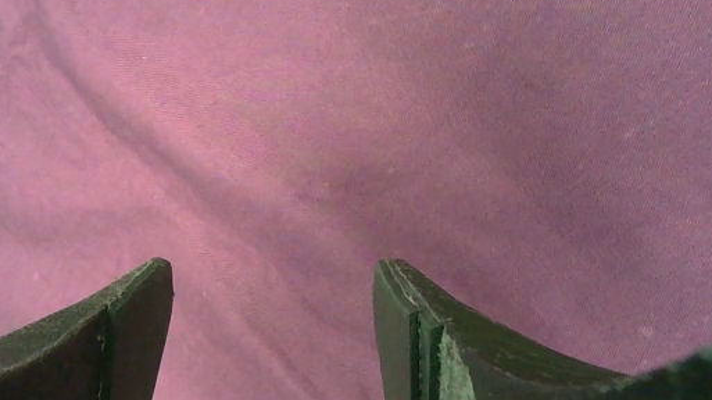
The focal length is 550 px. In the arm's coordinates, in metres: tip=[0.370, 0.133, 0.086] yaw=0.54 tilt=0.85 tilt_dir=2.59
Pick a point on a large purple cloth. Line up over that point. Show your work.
Large purple cloth: pixel (274, 82)
Spot straight below the gripper: (355, 226)
Offset right in the picture ≈ -0.034 m
Offset up in the picture ≈ 0.054 m
Picture right, in the arm's axes = (cos(yaw), sin(yaw)) = (cos(0.54), sin(0.54)) = (0.858, 0.514)
Picture up, in the arm's axes = (-sin(yaw), cos(yaw)) = (-0.514, 0.858)
Move = offset right × picture right + offset up × picture up = -0.034 × (0.858, 0.514) + 0.054 × (-0.514, 0.858) = (-0.057, 0.029) m
Goal = tip + move = (0.370, 0.133) + (-0.057, 0.029) = (0.313, 0.162) m
Length of the move = √((-0.057)² + 0.029²) = 0.064 m
Lined up before the move (within 0.02 m)? 0.064 ≥ 0.02, so no
